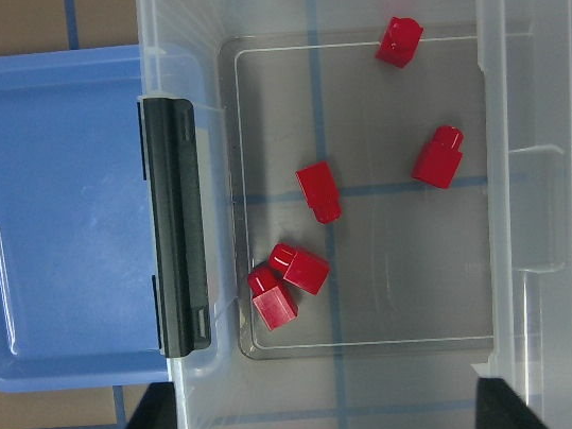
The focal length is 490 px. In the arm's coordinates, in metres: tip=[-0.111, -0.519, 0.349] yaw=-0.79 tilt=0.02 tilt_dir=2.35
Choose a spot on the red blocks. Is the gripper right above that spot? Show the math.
Red blocks: pixel (302, 269)
Spot straight below the gripper: (305, 235)
Gap right in the picture ≈ -0.003 m
Gap up in the picture ≈ -0.029 m
Picture right, in the arm's axes = (cos(yaw), sin(yaw)) = (cos(-0.79), sin(-0.79)) = (0.704, -0.710)
Picture up, in the arm's axes = (-sin(yaw), cos(yaw)) = (0.710, 0.704)
Move = gap right × picture right + gap up × picture up = -0.003 × (0.704, -0.710) + (-0.029) × (0.710, 0.704) = (-0.023, -0.018) m
New position = tip + move = (-0.111, -0.519) + (-0.023, -0.018) = (-0.134, -0.537) m
Distance to move = √((-0.023)² + (-0.018)²) = 0.029 m
Lined up (within 0.02 m)? 0.029 ≥ 0.02, so no
